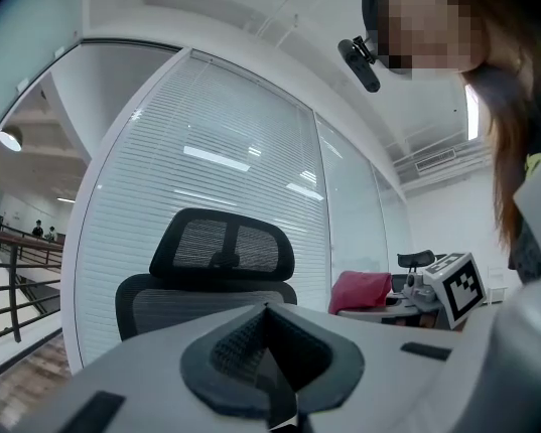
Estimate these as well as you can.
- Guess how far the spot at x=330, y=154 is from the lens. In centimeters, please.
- 114.2 cm
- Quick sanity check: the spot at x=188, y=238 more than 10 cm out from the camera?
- Yes
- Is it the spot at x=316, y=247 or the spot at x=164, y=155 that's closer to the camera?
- The spot at x=164, y=155
